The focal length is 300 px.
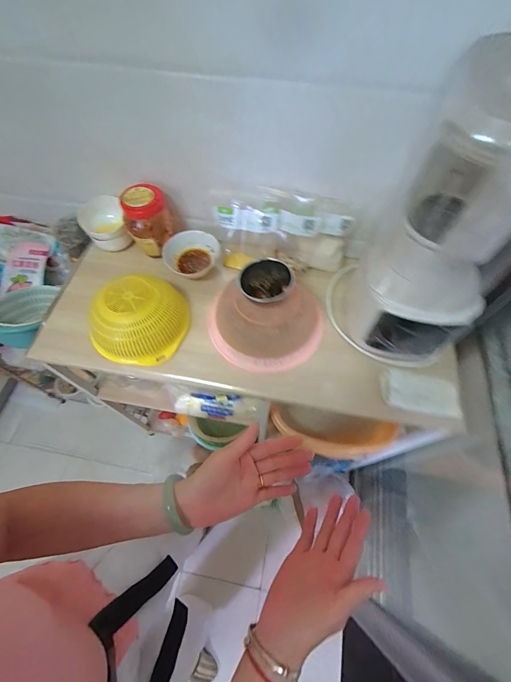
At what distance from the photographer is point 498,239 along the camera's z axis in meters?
0.385

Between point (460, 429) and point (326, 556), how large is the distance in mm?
386

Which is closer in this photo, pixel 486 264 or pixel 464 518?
pixel 486 264

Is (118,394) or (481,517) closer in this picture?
(118,394)

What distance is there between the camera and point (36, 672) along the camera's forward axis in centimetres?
23.7

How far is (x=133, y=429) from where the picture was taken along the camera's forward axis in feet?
4.735

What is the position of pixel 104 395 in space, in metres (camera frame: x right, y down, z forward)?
(-0.437, 0.157, 0.881)

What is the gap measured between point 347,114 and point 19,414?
5.563ft

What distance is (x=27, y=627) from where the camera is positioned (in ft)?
0.841

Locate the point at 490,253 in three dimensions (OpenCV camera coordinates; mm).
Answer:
(310, -115, 400)

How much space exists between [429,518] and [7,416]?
6.023 feet

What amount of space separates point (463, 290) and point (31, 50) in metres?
0.797

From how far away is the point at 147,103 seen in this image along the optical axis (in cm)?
58.1

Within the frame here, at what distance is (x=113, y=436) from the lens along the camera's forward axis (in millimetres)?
1429

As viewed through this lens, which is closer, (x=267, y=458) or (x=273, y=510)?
(x=267, y=458)

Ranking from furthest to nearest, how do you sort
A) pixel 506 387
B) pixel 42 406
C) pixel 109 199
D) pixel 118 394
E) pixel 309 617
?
pixel 42 406
pixel 118 394
pixel 109 199
pixel 506 387
pixel 309 617

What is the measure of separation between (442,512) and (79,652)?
120.9 centimetres

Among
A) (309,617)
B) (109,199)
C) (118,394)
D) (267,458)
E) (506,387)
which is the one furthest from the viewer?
(118,394)

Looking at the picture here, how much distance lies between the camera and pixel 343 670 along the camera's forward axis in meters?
1.024

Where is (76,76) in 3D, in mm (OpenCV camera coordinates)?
(-333, -493, 567)

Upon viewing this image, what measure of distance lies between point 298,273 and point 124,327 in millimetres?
400

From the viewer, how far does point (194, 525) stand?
35.2cm

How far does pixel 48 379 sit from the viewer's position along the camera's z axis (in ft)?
4.464
